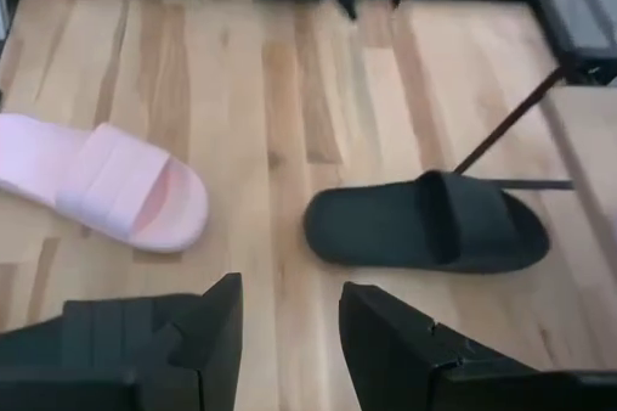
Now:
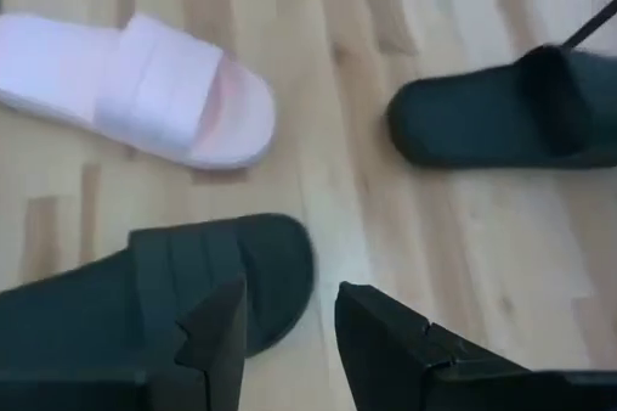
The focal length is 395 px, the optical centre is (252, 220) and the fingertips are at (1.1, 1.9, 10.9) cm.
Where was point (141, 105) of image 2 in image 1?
[92, 196]
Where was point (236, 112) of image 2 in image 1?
[176, 205]
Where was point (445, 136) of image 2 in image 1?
[348, 238]
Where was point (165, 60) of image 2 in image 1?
[119, 160]
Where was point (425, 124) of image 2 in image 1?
[333, 227]
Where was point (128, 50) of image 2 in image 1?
[91, 150]
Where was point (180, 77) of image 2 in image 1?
[129, 174]
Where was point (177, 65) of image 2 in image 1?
[128, 165]
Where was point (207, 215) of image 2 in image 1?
[140, 291]
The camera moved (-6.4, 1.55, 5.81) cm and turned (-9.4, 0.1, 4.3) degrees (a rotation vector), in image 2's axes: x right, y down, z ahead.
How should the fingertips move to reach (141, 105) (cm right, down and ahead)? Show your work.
Same point in image 1: (92, 196)
Lens distortion: small
Corrected for the turn = (92, 196) rotated by (9.4, -0.1, -4.3) degrees = (84, 142)
Parallax in x = 84 - 141 = -57 px
Pixels from centre = 84 - 252 = -168 px
Depth = (focal length × move right - pixels from centre × move ahead) / parallax = (395 × (-6.4) - (-168) × 5.81) / (-57) = (-2528 - (-976.08)) / (-57) = -1551.92 / (-57) = 27.2 cm
Right of the camera = (x - centre x) × depth / focal length = (141 - 252) × 27.2 / 395 = -7.6 cm
Down from the camera = (y - centre y) × depth / focal length = (105 - 220) × 27.2 / 395 = -7.9 cm
Offset = (right, down, depth) - fingertips = (-7.6, -7.9, 27.2) - (1.1, 1.9, 10.9) = (-8.7, -9.8, 16.3) cm
Between the fingers? no
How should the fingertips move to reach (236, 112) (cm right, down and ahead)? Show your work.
Same point in image 1: (176, 205)
Lens distortion: small
Corrected for the turn = (176, 205) rotated by (9.4, -0.1, -4.3) degrees = (170, 145)
Parallax in x = 170 - 236 = -66 px
Pixels from centre = 170 - 252 = -82 px
Depth = (focal length × move right - pixels from centre × move ahead) / parallax = (395 × (-6.4) - (-82) × 5.81) / (-66) = (-2528 - (-476.42)) / (-66) = -2051.58 / (-66) = 31.1 cm
Right of the camera = (x - centre x) × depth / focal length = (236 - 252) × 31.1 / 395 = -1.3 cm
Down from the camera = (y - centre y) × depth / focal length = (112 - 220) × 31.1 / 395 = -8.5 cm
Offset = (right, down, depth) - fingertips = (-1.3, -8.5, 31.1) - (1.1, 1.9, 10.9) = (-2.4, -10.4, 20.2) cm
Between the fingers? no
